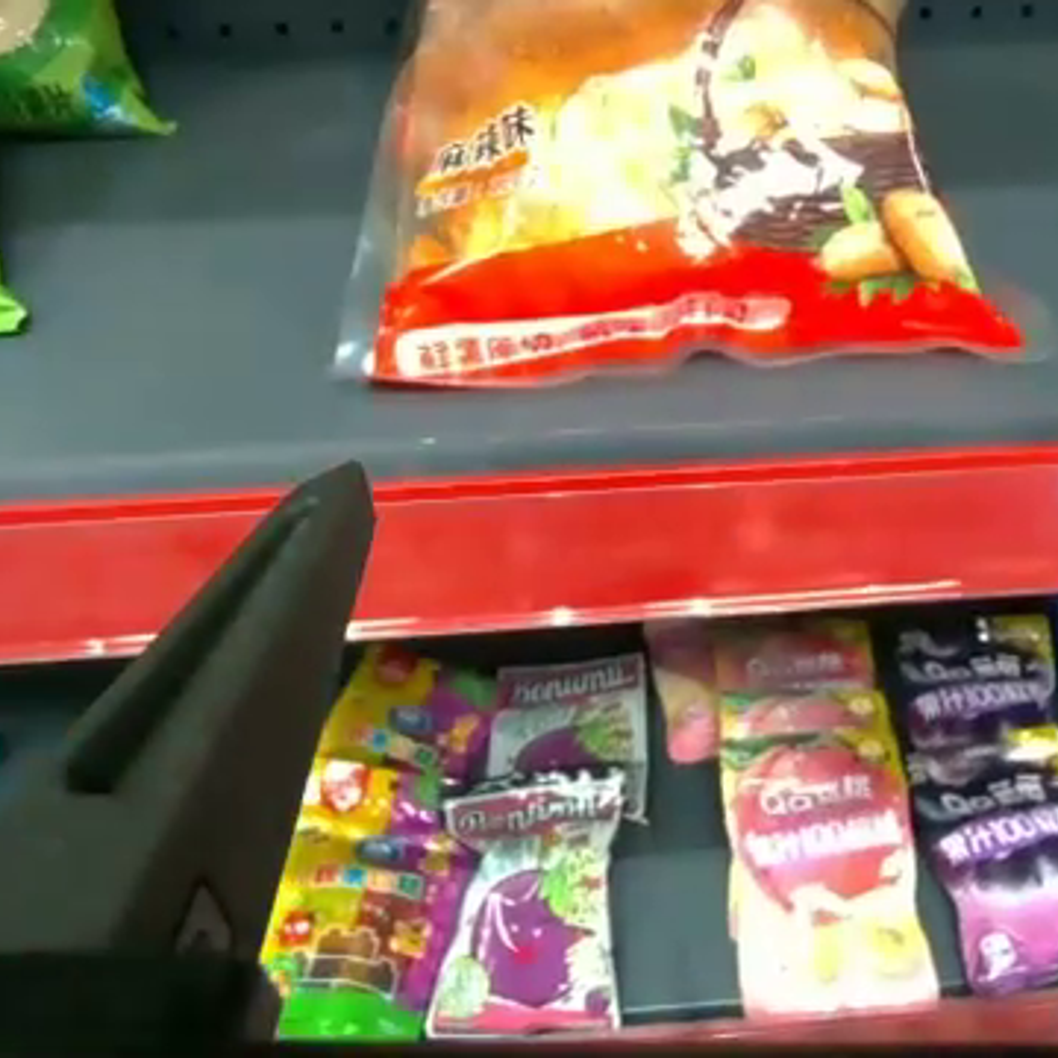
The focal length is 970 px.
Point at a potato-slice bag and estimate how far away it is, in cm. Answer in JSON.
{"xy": [680, 177], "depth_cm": 24.7}
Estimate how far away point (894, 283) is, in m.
0.262
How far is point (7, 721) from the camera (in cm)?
65.8
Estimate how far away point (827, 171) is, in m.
0.250
